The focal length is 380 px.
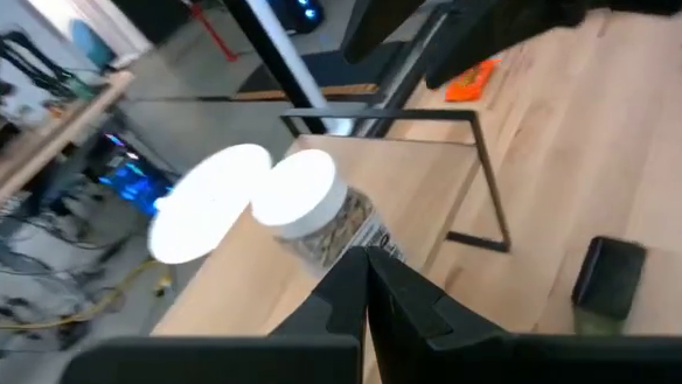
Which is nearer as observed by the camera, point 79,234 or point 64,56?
point 79,234

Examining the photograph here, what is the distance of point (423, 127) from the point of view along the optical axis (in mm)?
558

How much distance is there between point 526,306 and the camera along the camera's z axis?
33.6 centimetres

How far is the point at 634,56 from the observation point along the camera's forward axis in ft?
1.522

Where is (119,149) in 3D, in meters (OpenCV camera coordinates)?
(-1.238, -0.235, 2.089)

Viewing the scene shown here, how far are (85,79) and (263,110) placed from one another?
1096 mm

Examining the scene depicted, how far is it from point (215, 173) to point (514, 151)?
2.752 feet

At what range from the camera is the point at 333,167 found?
170 mm

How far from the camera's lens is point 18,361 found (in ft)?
6.861

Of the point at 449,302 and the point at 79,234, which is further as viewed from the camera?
the point at 79,234

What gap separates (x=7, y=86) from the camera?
7.114ft

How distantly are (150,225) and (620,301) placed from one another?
8.692 ft

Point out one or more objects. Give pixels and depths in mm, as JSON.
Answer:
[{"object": "white-lidded jar", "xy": [314, 209], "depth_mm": 159}]

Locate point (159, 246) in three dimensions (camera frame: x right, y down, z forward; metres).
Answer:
(-0.471, 0.143, 0.968)

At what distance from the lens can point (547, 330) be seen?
12.43 inches

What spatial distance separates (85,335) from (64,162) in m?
1.011

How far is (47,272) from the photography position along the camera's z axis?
2295mm

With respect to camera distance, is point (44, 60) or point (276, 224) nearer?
point (276, 224)
